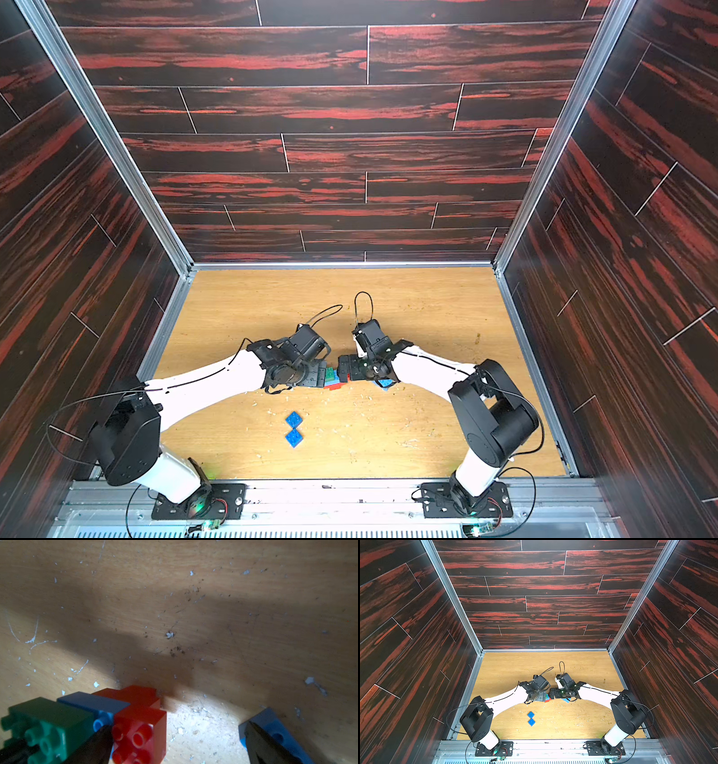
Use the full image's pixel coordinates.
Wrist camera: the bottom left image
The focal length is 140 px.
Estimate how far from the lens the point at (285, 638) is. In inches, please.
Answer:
Close to 4 inches.
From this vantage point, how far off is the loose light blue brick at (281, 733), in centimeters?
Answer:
Looks like 9 centimeters.
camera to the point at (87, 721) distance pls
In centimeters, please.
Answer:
It's 9 centimeters away.
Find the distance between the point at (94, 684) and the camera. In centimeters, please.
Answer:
I'd say 17 centimeters.
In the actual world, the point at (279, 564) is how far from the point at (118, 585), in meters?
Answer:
Approximately 0.15 meters.
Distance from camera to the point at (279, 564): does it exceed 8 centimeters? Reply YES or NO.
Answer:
YES
